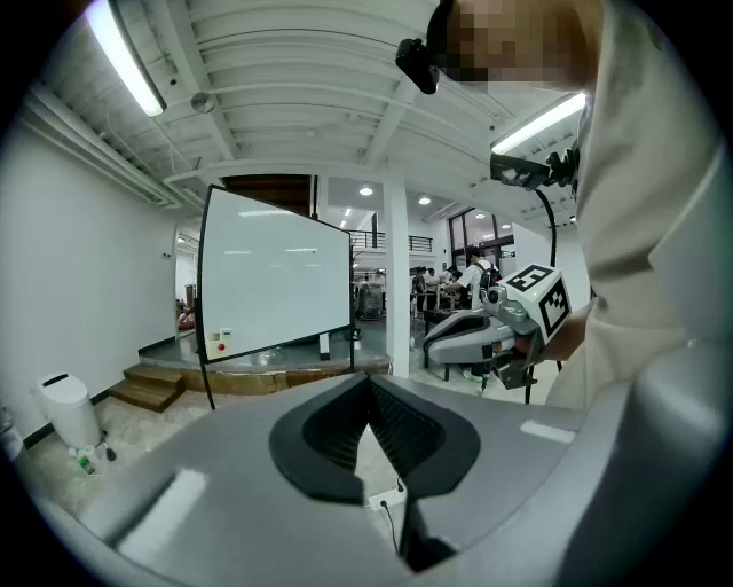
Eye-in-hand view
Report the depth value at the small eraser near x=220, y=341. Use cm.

approximately 63.5 cm

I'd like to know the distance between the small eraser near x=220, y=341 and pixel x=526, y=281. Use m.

approximately 1.007 m

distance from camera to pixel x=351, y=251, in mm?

approximately 1650 mm

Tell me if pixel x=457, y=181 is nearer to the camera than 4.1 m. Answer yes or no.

yes

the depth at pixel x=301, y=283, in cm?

approximately 116.4 cm

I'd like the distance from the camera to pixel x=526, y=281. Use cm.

approximately 17.3 cm

